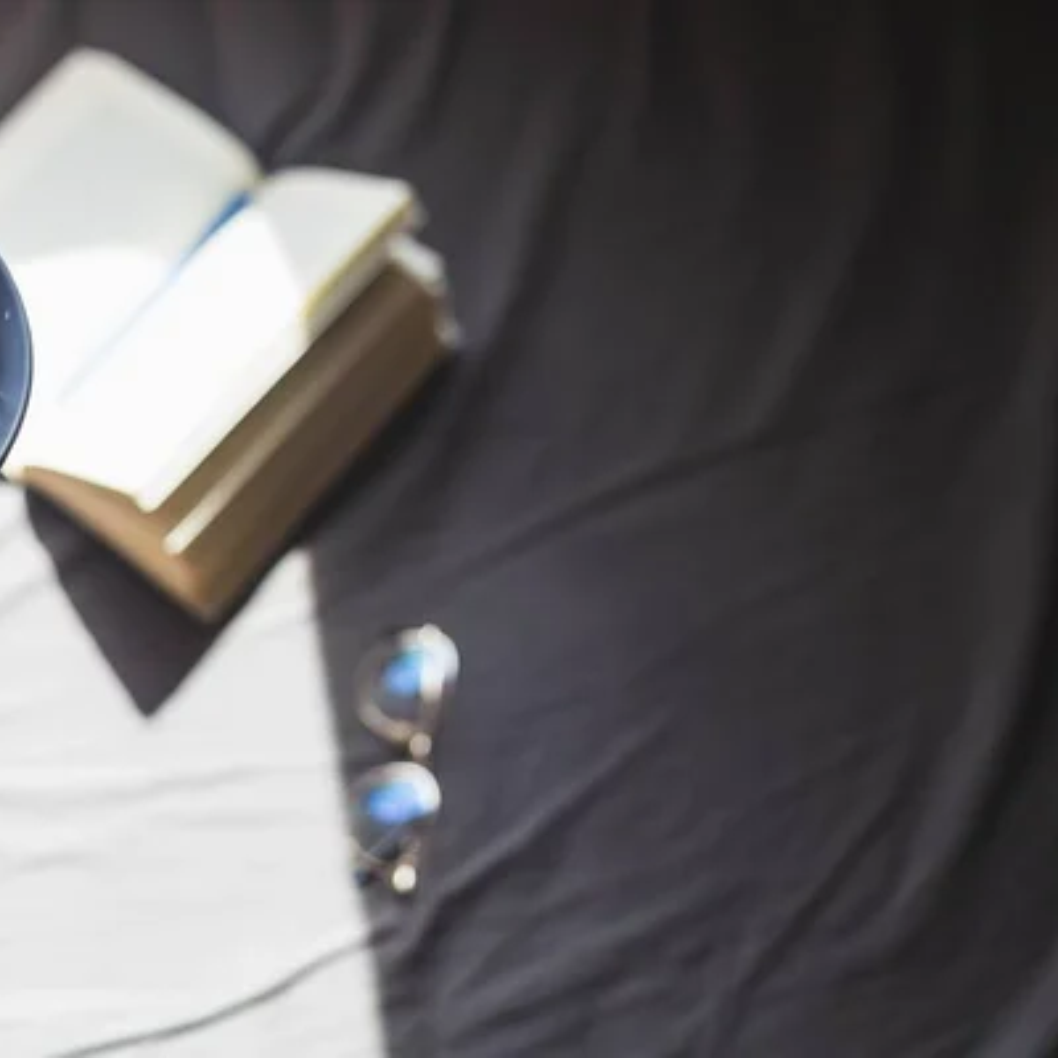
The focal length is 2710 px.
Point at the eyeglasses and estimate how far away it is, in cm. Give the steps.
Position in the image: (411, 728)
Opposite edges: (390, 884), (419, 625)
Size in pixels = √((419 − 390)² + (884 − 625)²) = 261 px
Actual size ≈ 11.5 cm
Depth = focal length × actual size / size in pixels = 2710 × 11.5 / 261 = 119.4 cm
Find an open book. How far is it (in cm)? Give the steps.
Position in the image: (167, 294)
Opposite edges: (130, 67), (210, 607)
Size in pixels = √((210 − 130)² + (607 − 67)²) = 546 px
Actual size ≈ 24.7 cm
Depth = focal length × actual size / size in pixels = 2710 × 24.7 / 546 = 122.6 cm
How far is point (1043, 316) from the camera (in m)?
1.26
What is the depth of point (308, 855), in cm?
117.7
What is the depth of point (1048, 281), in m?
1.27
